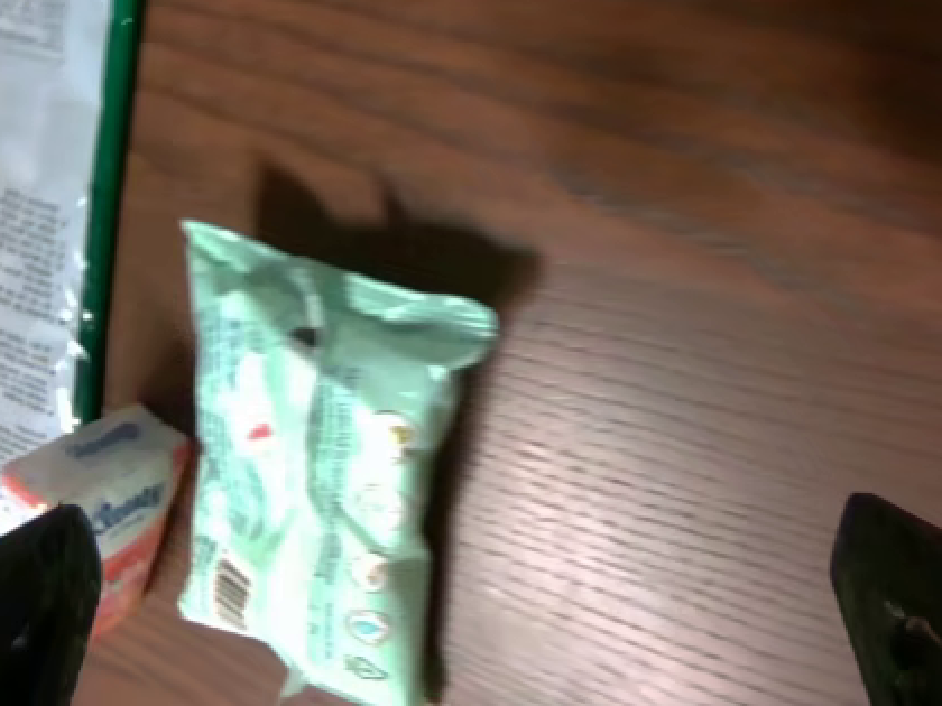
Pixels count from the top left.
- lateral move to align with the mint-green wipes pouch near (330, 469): 2.9 centimetres left
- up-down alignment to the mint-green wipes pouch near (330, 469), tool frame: 3.6 centimetres down
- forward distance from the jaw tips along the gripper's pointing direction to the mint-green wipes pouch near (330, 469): 6.7 centimetres
